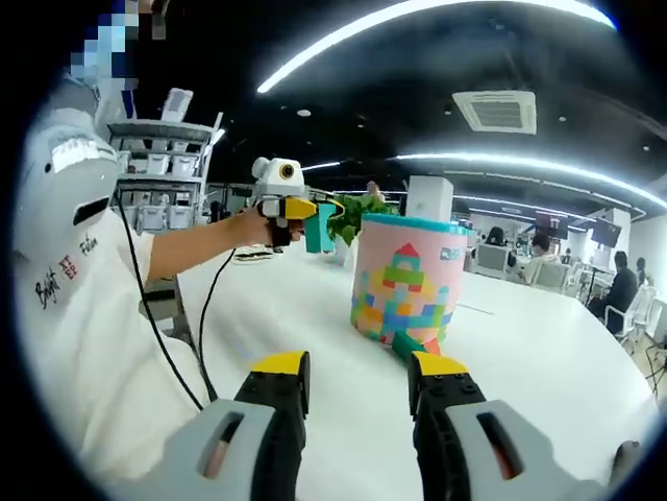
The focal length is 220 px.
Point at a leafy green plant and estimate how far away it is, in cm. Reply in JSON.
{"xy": [346, 227], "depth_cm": 78.6}
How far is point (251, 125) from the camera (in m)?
3.411
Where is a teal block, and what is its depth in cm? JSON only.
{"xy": [318, 242], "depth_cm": 26.0}
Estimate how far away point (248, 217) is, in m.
0.347
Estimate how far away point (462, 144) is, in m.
3.073
